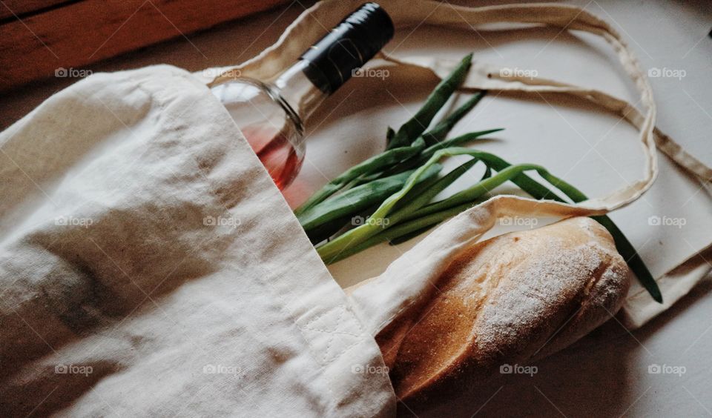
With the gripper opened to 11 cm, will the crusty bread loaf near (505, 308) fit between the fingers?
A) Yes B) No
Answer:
A
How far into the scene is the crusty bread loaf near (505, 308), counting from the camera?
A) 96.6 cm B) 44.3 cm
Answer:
B
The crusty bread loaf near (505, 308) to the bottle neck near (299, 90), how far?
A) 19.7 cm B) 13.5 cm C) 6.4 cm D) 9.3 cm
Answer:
A
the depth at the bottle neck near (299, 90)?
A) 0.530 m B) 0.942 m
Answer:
A
